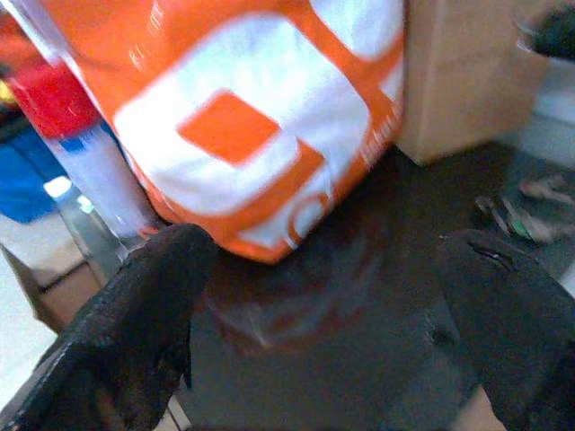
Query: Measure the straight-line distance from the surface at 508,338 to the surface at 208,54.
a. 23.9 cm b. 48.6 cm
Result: a.
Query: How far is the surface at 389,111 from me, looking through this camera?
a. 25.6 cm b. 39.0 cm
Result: b.
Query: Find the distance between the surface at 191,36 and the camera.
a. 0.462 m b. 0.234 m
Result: b.
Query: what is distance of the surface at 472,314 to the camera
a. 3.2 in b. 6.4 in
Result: a.
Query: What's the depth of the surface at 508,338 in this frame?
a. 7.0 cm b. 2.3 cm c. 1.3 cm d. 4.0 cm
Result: a.
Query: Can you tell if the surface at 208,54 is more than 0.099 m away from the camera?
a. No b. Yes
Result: b.
